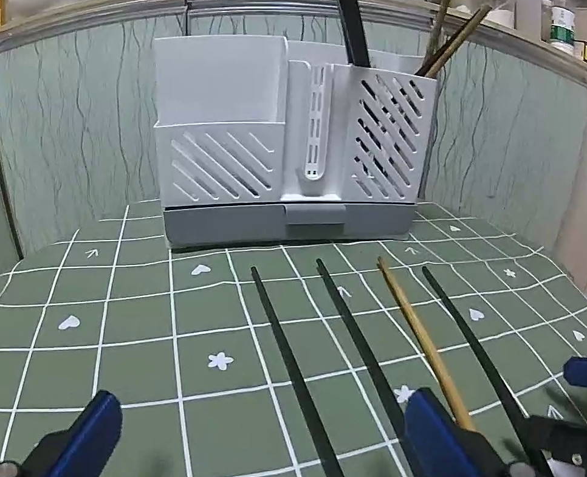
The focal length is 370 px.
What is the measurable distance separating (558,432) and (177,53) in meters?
0.35

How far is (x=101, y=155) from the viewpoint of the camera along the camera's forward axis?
662 millimetres

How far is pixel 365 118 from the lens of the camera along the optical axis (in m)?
0.30

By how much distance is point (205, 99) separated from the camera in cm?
28.9

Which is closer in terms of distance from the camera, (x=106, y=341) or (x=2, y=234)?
(x=106, y=341)

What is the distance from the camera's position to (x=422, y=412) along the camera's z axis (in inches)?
3.63

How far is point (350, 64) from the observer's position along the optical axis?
28.3cm

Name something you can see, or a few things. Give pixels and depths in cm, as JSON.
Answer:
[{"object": "holder", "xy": [292, 150], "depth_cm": 31.0}]

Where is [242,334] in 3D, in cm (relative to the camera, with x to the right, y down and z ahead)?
(-3.2, 5.9, 22.4)

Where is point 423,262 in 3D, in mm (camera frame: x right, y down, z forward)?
(119, 19, 328)

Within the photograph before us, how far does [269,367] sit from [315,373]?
2.6 centimetres

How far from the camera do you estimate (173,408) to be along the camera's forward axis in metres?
0.17

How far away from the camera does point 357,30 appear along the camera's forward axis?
25.3 cm

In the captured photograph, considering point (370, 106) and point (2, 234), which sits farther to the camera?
point (2, 234)

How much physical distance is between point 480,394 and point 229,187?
0.24m

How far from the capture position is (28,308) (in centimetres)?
22.3

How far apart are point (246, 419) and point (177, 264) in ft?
0.53

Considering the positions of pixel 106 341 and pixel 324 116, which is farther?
pixel 324 116
